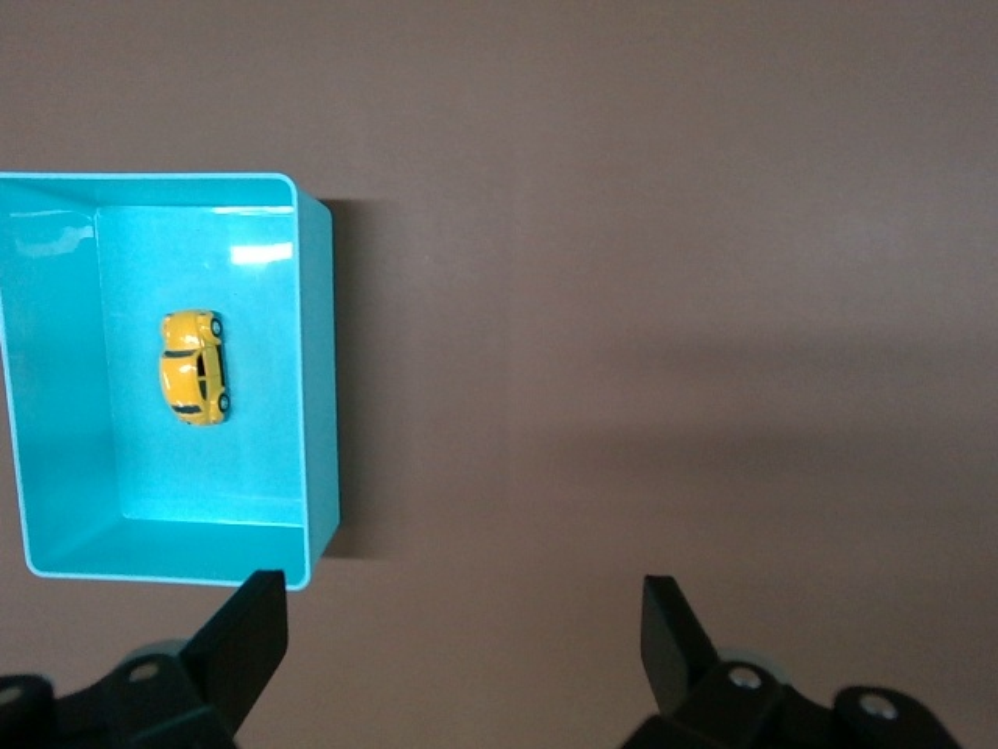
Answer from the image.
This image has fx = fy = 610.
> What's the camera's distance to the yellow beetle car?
0.528 m.
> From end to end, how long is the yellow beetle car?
0.104 m.
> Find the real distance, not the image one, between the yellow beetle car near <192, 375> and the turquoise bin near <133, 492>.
0.156 m.
